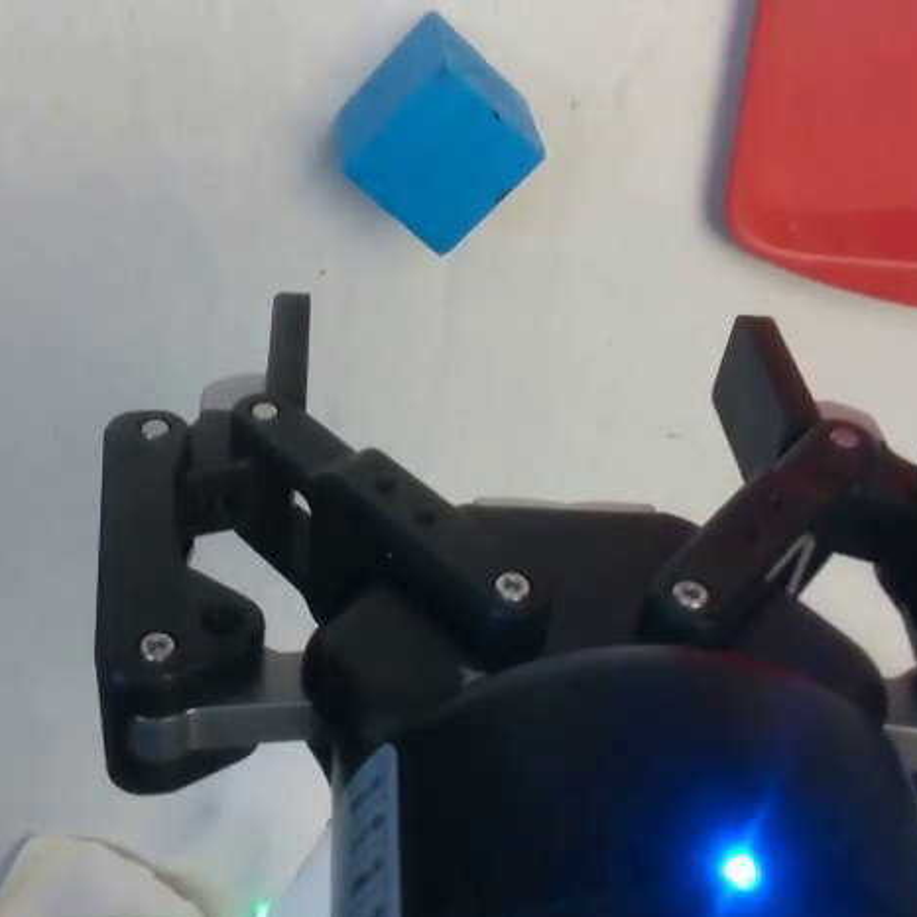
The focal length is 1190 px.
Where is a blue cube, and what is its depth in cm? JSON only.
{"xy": [439, 132], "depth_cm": 39.8}
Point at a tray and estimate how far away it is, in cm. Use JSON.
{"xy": [866, 146], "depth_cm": 44.7}
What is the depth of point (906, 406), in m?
0.525
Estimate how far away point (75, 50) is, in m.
0.431
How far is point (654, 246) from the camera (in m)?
0.479
